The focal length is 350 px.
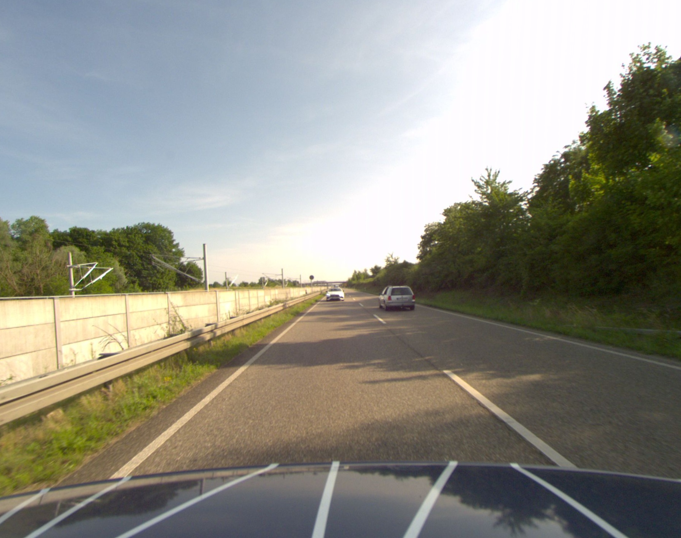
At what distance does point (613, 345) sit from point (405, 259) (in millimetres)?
61678

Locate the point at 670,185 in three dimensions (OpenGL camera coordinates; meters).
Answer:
(9.07, 2.26, -9.79)

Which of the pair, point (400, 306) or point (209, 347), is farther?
point (400, 306)

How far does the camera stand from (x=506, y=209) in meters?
23.6

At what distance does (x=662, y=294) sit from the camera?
11627 mm

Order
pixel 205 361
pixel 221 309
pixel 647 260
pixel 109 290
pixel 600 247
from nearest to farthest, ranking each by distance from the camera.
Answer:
1. pixel 205 361
2. pixel 647 260
3. pixel 600 247
4. pixel 221 309
5. pixel 109 290

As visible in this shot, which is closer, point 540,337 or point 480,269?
point 540,337

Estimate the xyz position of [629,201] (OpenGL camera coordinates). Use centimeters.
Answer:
(1055, 243, -1295)

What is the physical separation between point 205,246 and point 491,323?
26538 mm

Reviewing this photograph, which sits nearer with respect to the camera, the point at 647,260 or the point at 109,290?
the point at 647,260

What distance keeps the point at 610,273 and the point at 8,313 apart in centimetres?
2273

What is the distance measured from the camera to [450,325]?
42.9ft

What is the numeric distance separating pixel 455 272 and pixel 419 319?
16.7 m

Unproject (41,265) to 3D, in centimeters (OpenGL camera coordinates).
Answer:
(-5748, 53, -6633)

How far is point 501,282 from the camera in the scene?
69.1ft

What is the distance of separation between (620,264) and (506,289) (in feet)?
30.7

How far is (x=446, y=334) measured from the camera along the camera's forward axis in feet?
36.2

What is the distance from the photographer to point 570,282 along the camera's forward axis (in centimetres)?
1586

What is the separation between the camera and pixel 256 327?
1295cm

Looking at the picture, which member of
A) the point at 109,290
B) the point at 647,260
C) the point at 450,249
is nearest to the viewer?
the point at 647,260

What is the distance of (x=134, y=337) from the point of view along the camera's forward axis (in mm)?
19614

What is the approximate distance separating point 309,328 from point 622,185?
13.0 meters

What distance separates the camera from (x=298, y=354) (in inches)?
334
